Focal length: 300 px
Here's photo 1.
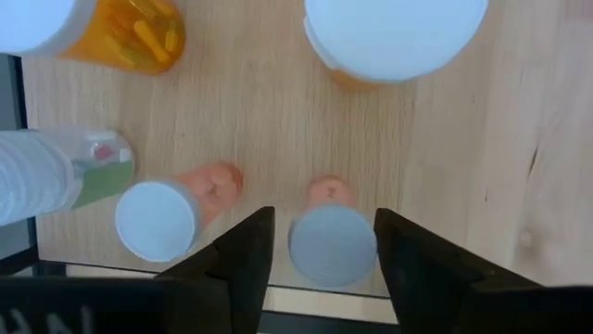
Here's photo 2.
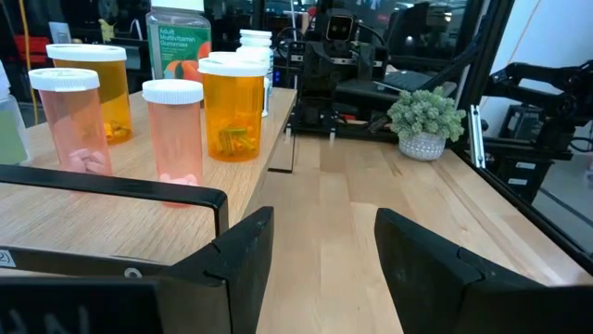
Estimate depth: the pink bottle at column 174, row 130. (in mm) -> Approximately 147 millimetres.
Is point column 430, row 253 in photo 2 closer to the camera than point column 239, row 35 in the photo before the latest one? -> Yes.
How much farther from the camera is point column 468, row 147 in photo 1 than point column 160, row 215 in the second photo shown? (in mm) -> 144 millimetres.
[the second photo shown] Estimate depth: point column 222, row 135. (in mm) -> Approximately 212 millimetres.
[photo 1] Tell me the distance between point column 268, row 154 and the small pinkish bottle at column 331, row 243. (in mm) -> Approximately 74 millimetres.
